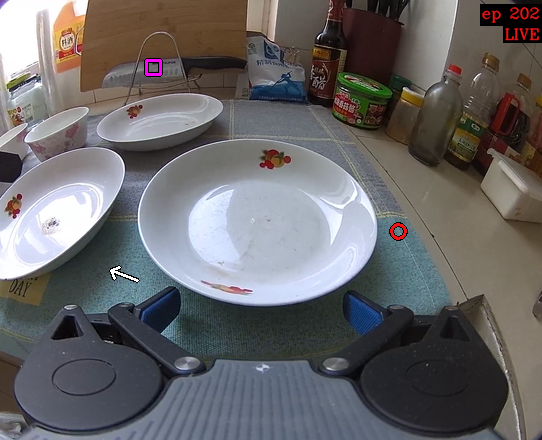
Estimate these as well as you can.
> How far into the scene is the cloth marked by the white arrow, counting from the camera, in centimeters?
about 16.0 centimetres
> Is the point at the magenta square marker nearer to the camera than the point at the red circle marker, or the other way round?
the point at the red circle marker
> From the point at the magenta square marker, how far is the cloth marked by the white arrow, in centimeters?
about 40.5 centimetres
